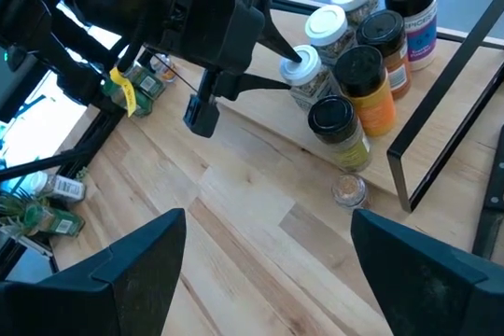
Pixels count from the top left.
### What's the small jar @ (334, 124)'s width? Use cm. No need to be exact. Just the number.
4

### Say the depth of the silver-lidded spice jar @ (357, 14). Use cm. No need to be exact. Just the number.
33

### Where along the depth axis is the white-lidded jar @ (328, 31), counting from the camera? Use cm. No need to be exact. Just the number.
32

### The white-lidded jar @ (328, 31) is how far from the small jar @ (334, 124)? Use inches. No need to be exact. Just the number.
4

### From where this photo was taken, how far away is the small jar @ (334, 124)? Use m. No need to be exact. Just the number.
0.28

